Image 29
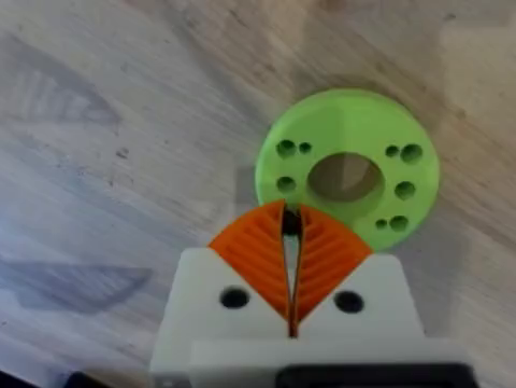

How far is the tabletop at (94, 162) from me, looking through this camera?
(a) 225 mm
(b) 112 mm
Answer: a
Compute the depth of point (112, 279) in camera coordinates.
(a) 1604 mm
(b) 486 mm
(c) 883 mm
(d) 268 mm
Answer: d
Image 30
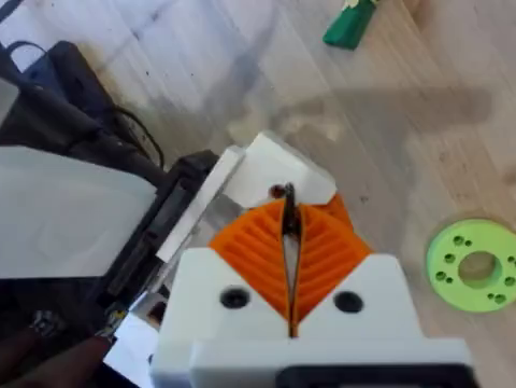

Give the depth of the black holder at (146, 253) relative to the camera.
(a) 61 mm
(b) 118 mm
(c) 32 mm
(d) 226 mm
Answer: d
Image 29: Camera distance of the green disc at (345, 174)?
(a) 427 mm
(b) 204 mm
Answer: b
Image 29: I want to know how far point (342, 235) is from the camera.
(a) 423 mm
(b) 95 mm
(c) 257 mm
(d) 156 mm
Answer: d
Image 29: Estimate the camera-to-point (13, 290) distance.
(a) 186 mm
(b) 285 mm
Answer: b
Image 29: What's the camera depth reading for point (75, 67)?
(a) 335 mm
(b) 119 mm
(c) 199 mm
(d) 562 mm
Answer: c
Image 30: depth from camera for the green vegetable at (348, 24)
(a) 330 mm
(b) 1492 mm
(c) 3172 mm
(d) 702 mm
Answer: a
